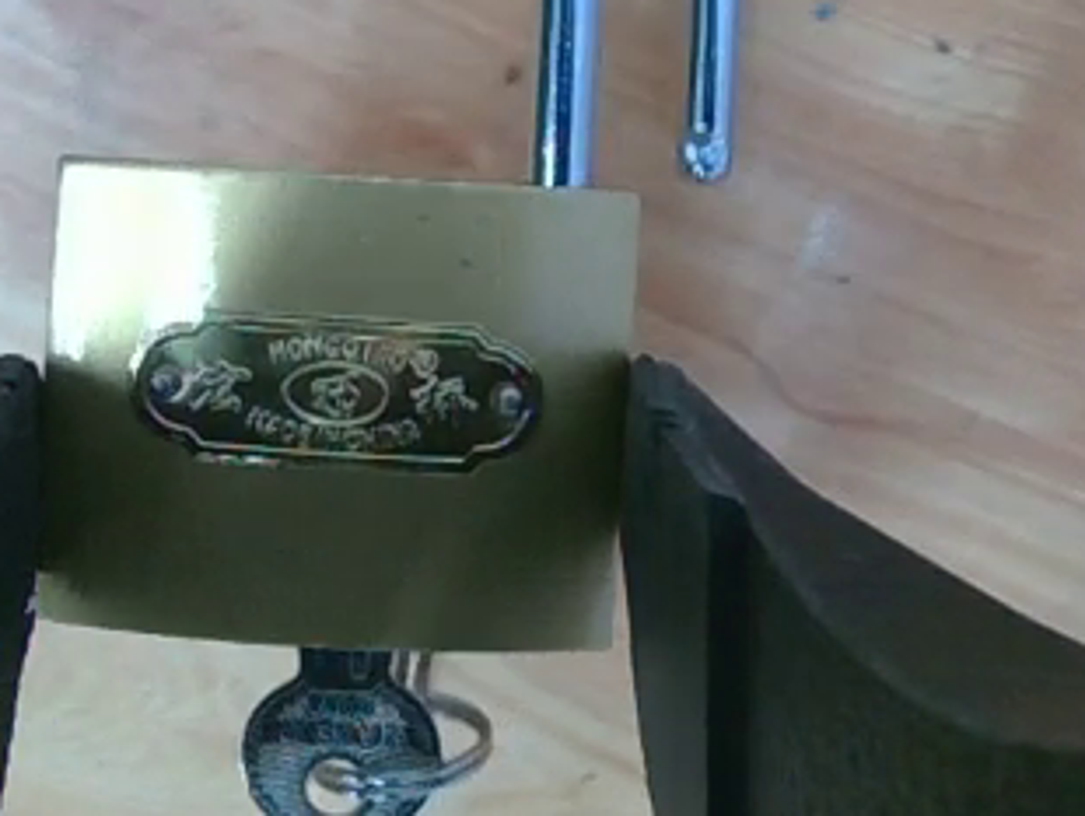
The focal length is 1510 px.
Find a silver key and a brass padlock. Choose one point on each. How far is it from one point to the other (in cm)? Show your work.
Silver key: at (337, 730), depth ≈ 14.9 cm
Brass padlock: at (337, 344), depth ≈ 14.1 cm
Gap across the image ≈ 3.9 cm
Depth gap = 14.9 - 14.1 = 0.8 cm
Total distance = √(gap across the image² + depth gap²) = √(3.9² + 0.8²) = 4.0 cm
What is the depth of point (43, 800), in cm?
21.8
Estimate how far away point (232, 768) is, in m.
0.215
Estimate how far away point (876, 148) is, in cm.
19.6
